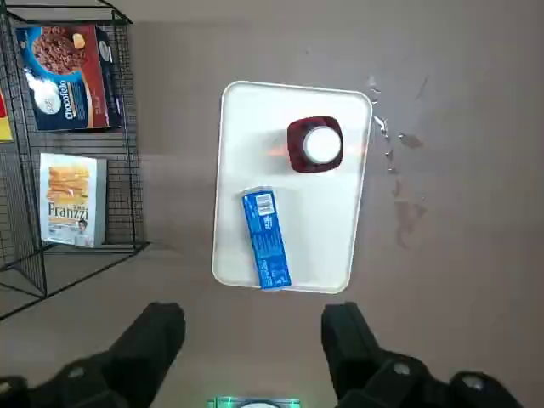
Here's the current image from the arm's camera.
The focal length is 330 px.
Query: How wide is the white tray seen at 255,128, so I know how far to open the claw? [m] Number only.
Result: 0.271
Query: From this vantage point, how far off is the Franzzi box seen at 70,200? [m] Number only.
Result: 0.565
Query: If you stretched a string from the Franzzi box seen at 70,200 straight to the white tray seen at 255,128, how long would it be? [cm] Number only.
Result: 34.5
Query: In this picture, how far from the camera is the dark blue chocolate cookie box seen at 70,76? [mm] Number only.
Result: 510
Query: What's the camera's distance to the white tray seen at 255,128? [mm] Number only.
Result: 589
